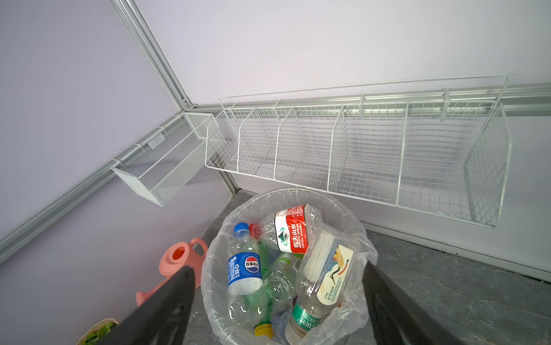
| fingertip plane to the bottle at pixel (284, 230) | 0.206 m |
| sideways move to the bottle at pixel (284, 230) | right: 0.011 m |
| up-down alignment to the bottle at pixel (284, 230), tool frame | down: 0.165 m |
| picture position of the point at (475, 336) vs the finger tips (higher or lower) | lower |
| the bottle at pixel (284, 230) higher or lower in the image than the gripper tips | higher |
